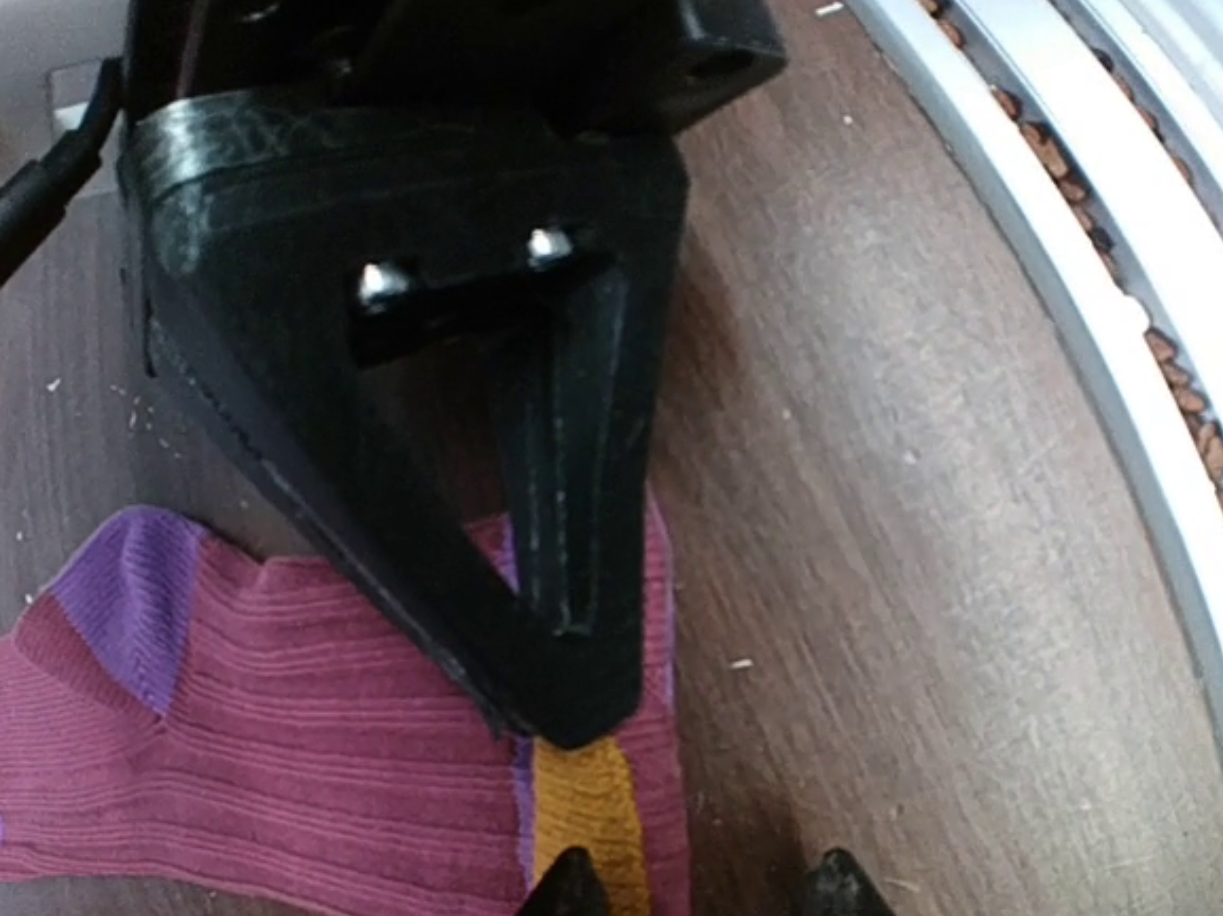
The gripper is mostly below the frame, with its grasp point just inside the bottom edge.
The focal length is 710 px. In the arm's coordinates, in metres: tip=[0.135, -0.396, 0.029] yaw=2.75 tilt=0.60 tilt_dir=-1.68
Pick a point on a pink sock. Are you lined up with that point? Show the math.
Pink sock: pixel (219, 724)
Going straight down, the gripper lands at: (726, 842)
Offset right in the image ≈ -0.110 m
Offset up in the image ≈ 0.012 m
Image right, in the arm's axes = (cos(yaw), sin(yaw)) = (cos(2.75), sin(2.75)) = (-0.924, 0.382)
Image up, in the arm's axes = (-sin(yaw), cos(yaw)) = (-0.382, -0.924)
Move = offset right × image right + offset up × image up = -0.110 × (-0.924, 0.382) + 0.012 × (-0.382, -0.924) = (0.097, -0.053) m
Target = tip + move = (0.135, -0.396) + (0.097, -0.053) = (0.232, -0.449) m
Distance to move = √(0.097² + (-0.053)²) = 0.111 m
Lined up (within 0.02 m)? 0.111 ≥ 0.02, so no
